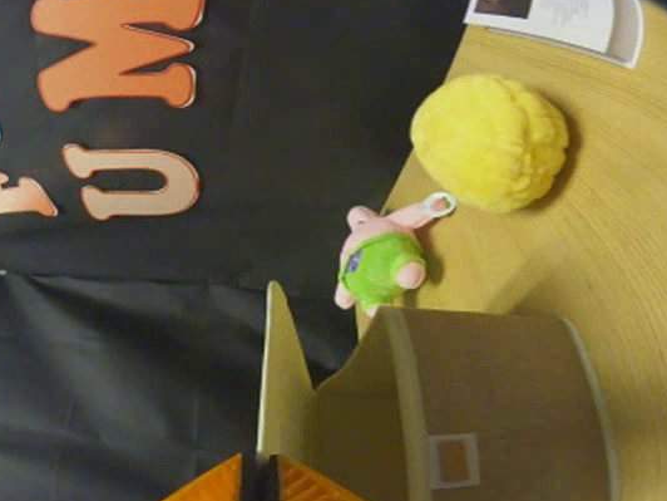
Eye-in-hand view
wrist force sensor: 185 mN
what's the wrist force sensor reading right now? the wrist force sensor reads 185 mN.
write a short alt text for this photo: a fuzzy yellow ball, a little pink and green plush and a beige bin sit on a table in front of a black backdrop with orange letters.
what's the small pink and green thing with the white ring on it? a small plush toy
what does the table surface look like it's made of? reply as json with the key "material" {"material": "wood"}
Where along the depth axis is the point at (533, 214), counting from the camera? Use cm. No need to be exact. Just the number. 36
Estimate the distance from the camera to the black cloth wall near (149, 376). Use cm. No need to be exact. Just the number. 99
Taking depth into account, what's the distance between the yellow fluffy ball near (489, 141) and the small pink plush toy near (381, 258)? Use cm. No need to be exact. Just the number. 26
How far is the point at (315, 102) from me, looking through this camera? Use cm. No need to be exact. Just the number. 74
